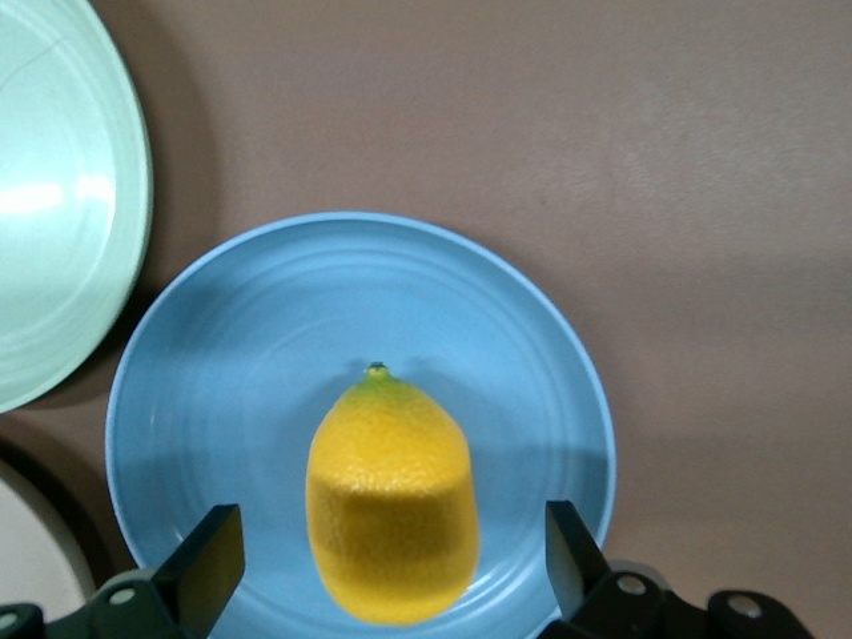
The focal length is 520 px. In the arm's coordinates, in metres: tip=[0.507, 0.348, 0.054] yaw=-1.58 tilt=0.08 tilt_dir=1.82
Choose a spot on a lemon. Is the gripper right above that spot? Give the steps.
Lemon: at (390, 501)
Where the gripper would land: (395, 509)
Gap right in the picture: about -0.001 m
Gap up in the picture: about 0.006 m
Picture right, in the arm's axes = (cos(yaw), sin(yaw)) = (cos(-1.58), sin(-1.58)) = (-0.009, -1.000)
Picture up, in the arm's axes = (-sin(yaw), cos(yaw)) = (1.000, -0.009)
Move = gap right * picture right + gap up * picture up = -0.001 * (-0.009, -1.000) + 0.006 * (1.000, -0.009) = (0.006, 0.001) m
New position = tip + move = (0.507, 0.348) + (0.006, 0.001) = (0.513, 0.349) m
Length of the move = sqrt(0.006^2 + 0.001^2) = 0.006 m
Lined up (within 0.02 m)? 0.006 < 0.02, so yes
